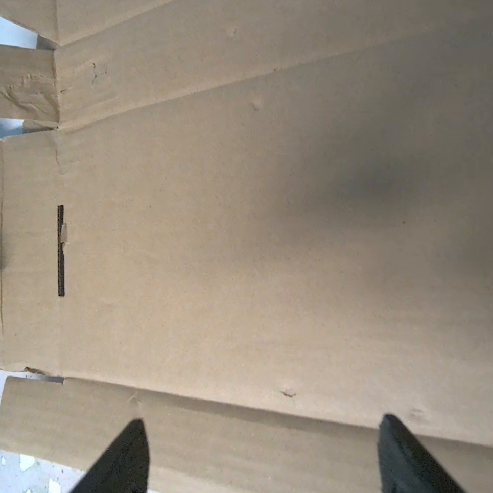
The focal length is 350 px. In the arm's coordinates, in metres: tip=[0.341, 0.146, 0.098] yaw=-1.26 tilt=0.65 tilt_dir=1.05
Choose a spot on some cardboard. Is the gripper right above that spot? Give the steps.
Cardboard: pixel (306, 178)
Spot straight below the gripper: (330, 349)
Error right in the image ≈ -0.011 m
Error up in the image ≈ 0.076 m
Image right, in the arm's axes = (cos(yaw), sin(yaw)) = (cos(-1.26), sin(-1.26)) = (0.306, -0.952)
Image up, in the arm's axes = (-sin(yaw), cos(yaw)) = (0.952, 0.306)
Move = error right × image right + error up × image up = -0.011 × (0.306, -0.952) + 0.076 × (0.952, 0.306) = (0.069, 0.034) m
Goal = tip + move = (0.341, 0.146) + (0.069, 0.034) = (0.410, 0.180) m
Distance to move = √(0.069² + 0.034²) = 0.077 m
Lined up (within 0.02 m)? 0.077 ≥ 0.02, so no
